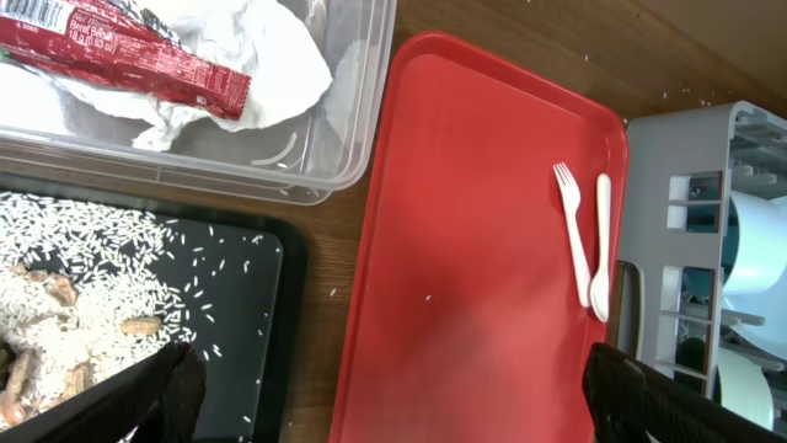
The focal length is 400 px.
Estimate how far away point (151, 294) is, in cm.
25.5
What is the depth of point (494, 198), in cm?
37.7
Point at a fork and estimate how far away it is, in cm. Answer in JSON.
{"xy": [569, 190], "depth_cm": 40.7}
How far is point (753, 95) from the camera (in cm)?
59.5
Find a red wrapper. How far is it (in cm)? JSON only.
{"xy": [71, 37], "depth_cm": 20.4}
